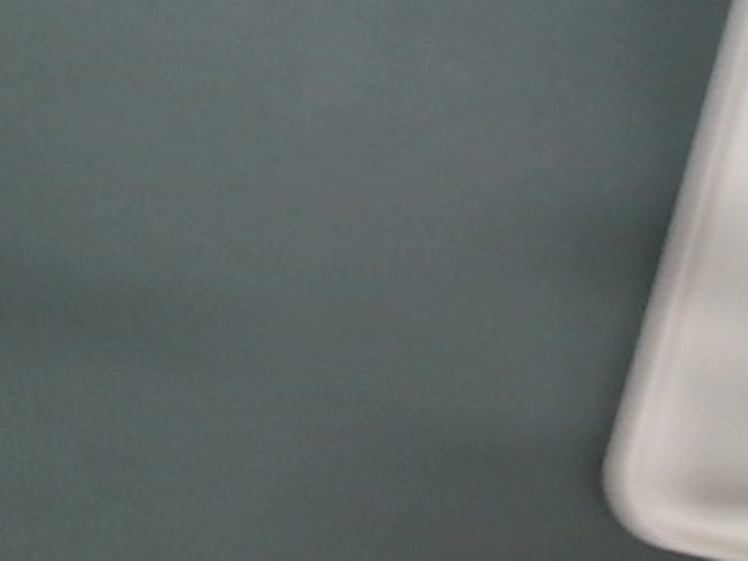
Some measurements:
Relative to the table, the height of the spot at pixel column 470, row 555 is 0cm.
